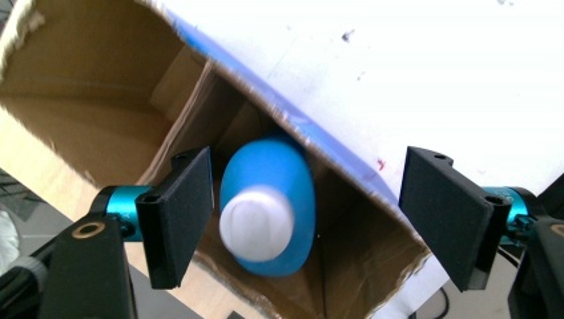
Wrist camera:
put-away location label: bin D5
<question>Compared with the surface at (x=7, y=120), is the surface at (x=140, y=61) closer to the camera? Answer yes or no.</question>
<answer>Yes.</answer>
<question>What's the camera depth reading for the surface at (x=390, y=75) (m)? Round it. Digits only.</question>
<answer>0.29</answer>
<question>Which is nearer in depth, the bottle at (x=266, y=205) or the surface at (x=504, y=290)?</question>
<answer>bottle at (x=266, y=205)</answer>
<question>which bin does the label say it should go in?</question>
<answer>it should go in bin D5.</answer>
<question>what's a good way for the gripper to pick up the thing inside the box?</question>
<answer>line the jaws up around its sides and close gently, taking care not to catch the cardboard walls.</answer>
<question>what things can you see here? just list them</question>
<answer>cardboard box, blue bottle with white cap, gripper fingers, white surface</answer>
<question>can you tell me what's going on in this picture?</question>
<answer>a gripper is hovering over an open cardboard box with dividers, and a blue bottle with a white cap is sitting in one of the compartments.</answer>
